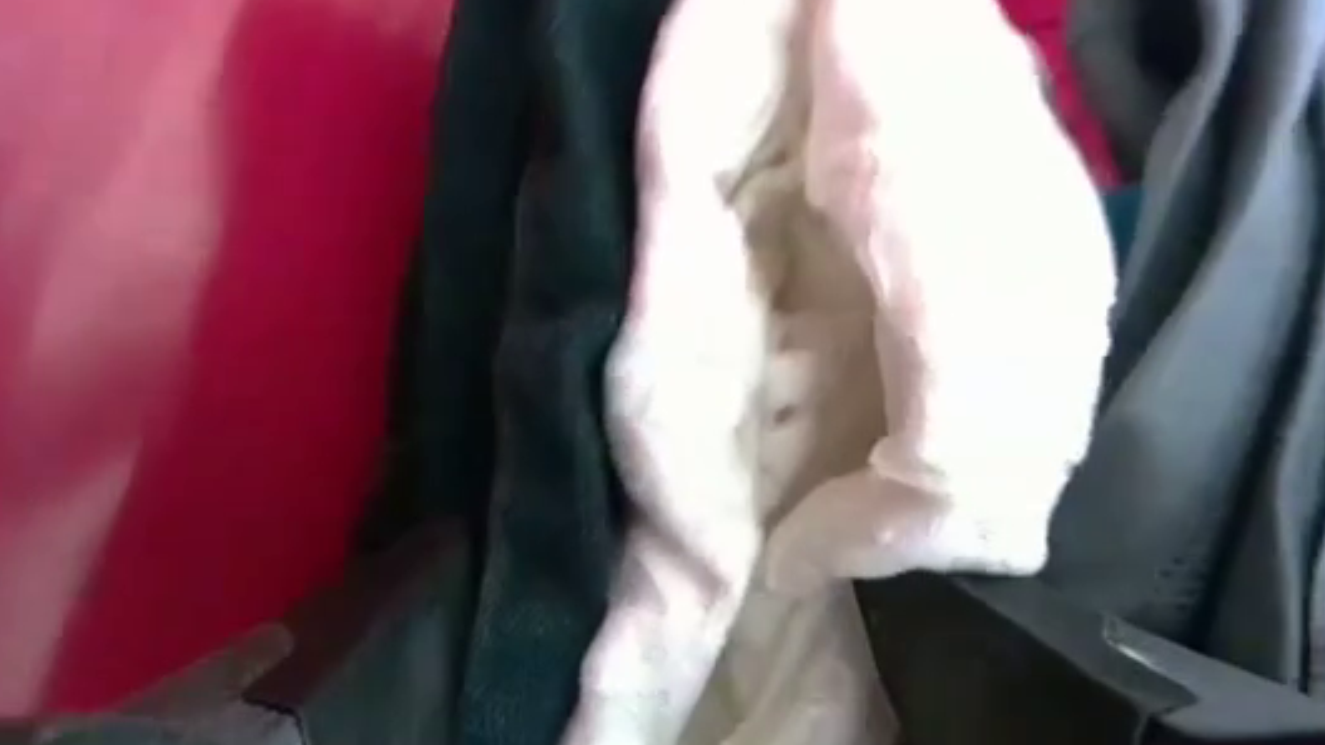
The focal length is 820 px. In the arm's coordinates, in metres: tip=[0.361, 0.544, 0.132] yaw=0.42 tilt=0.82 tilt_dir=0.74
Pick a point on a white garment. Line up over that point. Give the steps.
White garment: pixel (836, 385)
Where the gripper would land: (667, 556)
Gap right in the picture ≈ 0.010 m
Gap up in the picture ≈ 0.023 m
Picture right, in the arm's axes = (cos(yaw), sin(yaw)) = (cos(0.42), sin(0.42)) = (0.913, 0.408)
Picture up, in the arm's axes = (-sin(yaw), cos(yaw)) = (-0.408, 0.913)
Move = gap right × picture right + gap up × picture up = 0.010 × (0.913, 0.408) + 0.023 × (-0.408, 0.913) = (0.000, 0.025) m
Goal = tip + move = (0.361, 0.544) + (0.000, 0.025) = (0.361, 0.569) m
Length of the move = √(0.000² + 0.025²) = 0.025 m
Lined up before moving (within 0.02 m)? 0.025 ≥ 0.02, so no
